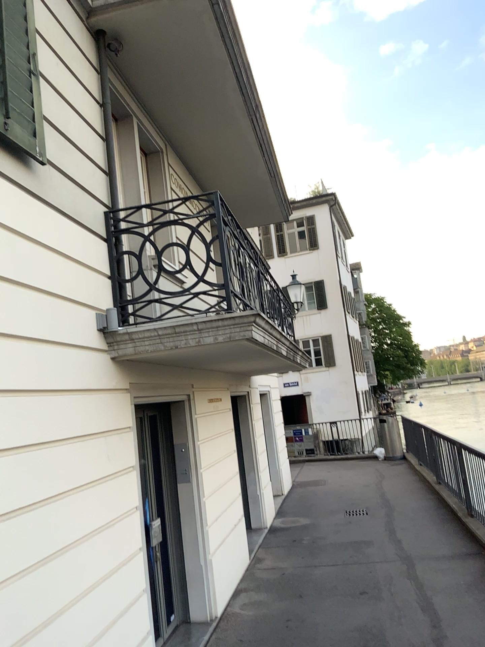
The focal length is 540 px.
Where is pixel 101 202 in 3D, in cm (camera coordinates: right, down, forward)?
(-105, -88, 398)

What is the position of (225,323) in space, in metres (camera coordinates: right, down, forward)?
(-0.12, 0.01, 3.52)

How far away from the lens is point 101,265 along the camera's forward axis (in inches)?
148

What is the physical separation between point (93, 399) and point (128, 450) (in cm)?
59

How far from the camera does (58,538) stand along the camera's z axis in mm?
2734

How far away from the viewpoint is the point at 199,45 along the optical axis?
14.8 ft

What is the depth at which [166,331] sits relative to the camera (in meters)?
3.61

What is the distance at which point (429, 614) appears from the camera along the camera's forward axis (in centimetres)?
472

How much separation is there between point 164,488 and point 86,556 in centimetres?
198

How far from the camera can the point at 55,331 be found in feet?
9.91

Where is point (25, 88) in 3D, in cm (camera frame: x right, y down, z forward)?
(-113, -120, 278)

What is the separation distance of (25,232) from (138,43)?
2.51 meters

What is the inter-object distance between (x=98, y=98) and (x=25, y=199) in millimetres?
1641

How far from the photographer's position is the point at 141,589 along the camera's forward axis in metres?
3.70

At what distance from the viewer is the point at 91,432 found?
10.6 ft

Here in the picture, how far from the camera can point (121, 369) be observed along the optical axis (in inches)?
154
